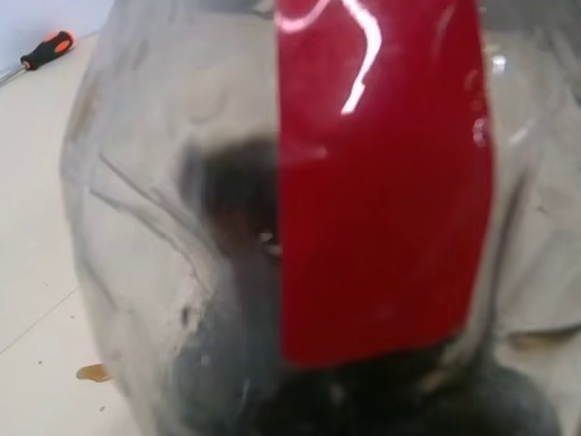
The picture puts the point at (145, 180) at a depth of 21 centimeters.
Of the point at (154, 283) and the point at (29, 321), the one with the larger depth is the point at (29, 321).
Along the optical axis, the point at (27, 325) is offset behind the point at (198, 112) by 7 centimeters.
